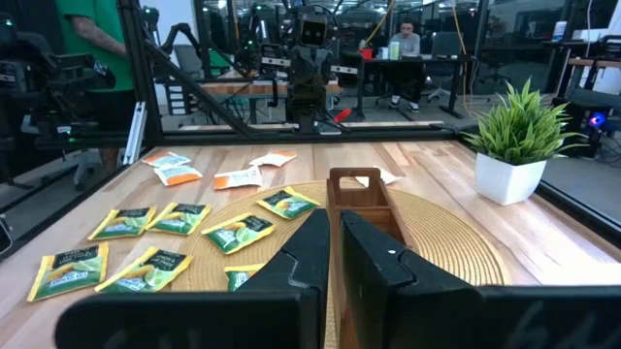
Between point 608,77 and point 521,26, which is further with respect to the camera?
point 521,26

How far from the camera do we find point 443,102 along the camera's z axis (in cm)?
500.7

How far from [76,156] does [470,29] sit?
16.301 ft

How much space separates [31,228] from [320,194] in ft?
1.333

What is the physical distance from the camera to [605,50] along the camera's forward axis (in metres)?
3.178

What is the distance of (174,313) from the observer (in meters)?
0.035

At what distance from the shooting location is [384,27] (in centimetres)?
420.0

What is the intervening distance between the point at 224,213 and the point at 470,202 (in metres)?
0.367

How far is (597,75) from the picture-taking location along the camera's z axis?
127.67 inches

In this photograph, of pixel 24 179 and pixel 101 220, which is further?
pixel 24 179

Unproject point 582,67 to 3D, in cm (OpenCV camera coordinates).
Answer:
(289.1, -111.0, 329.5)

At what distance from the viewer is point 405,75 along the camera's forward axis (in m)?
4.319

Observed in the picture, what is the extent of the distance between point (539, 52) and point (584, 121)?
214.3 cm

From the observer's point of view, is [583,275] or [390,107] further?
[390,107]

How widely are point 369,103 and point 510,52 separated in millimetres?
2099

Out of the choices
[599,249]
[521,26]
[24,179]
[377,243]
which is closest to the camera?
[377,243]

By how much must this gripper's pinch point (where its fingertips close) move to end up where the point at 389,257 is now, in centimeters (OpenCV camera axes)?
(0.8, 0.1, -3.7)

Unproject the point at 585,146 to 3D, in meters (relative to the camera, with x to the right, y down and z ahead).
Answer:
(2.552, -0.237, 2.876)

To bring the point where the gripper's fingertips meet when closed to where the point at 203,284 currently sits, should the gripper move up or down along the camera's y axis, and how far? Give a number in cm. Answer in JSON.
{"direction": "down", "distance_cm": 9.7}

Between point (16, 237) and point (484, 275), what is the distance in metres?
0.568

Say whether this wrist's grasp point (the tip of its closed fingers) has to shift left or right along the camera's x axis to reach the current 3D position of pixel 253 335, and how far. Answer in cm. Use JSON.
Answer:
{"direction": "left", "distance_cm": 1.7}

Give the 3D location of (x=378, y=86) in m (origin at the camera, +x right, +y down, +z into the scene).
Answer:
(1.010, -1.238, 4.547)

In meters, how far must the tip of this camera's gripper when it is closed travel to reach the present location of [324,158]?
0.551

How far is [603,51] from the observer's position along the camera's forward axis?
3.198 metres

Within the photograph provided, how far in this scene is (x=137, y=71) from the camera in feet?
2.227

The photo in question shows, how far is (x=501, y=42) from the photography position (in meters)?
4.427

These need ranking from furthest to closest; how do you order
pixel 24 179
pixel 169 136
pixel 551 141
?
pixel 24 179
pixel 169 136
pixel 551 141
